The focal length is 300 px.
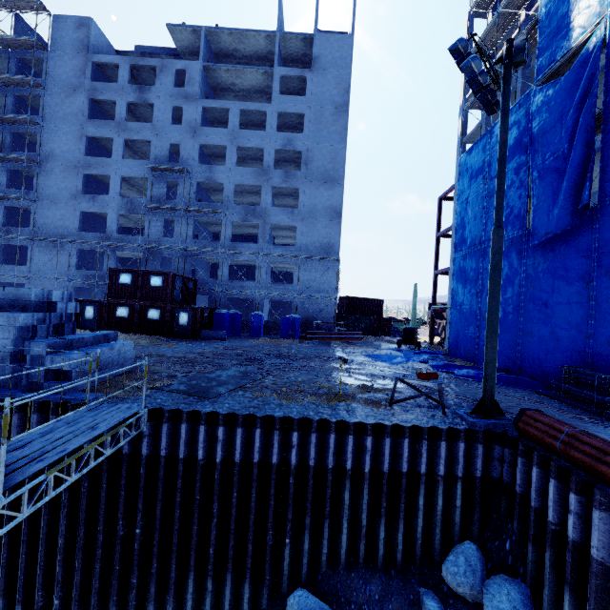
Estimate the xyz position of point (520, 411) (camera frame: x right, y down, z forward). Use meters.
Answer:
(5.66, 2.79, 8.00)

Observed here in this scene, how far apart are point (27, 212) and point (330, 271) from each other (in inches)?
1403

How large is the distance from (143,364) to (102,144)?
111ft

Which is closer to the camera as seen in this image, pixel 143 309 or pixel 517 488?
pixel 517 488

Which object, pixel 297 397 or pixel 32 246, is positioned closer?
pixel 297 397

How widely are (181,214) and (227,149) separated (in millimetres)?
8763

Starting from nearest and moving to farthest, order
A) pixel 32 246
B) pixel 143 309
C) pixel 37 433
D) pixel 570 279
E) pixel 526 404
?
pixel 37 433, pixel 526 404, pixel 570 279, pixel 143 309, pixel 32 246

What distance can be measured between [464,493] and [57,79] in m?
48.5

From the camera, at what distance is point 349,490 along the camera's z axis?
322 inches

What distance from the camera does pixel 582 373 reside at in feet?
38.8

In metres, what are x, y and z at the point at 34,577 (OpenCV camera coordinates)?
(-7.32, 7.37, 8.26)

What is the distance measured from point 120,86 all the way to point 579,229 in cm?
4191

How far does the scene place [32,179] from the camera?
117 feet

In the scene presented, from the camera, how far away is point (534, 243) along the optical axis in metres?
15.1

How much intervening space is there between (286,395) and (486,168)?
20629 millimetres

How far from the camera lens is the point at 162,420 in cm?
822

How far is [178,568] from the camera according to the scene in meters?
8.20

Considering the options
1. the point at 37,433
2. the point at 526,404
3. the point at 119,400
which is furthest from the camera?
the point at 526,404

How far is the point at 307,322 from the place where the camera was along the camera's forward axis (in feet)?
105

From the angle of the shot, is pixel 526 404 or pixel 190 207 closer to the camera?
pixel 526 404

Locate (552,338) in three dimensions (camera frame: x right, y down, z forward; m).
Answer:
(11.57, 1.58, 14.27)

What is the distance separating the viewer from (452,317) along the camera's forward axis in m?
24.0

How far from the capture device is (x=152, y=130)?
32.3 meters
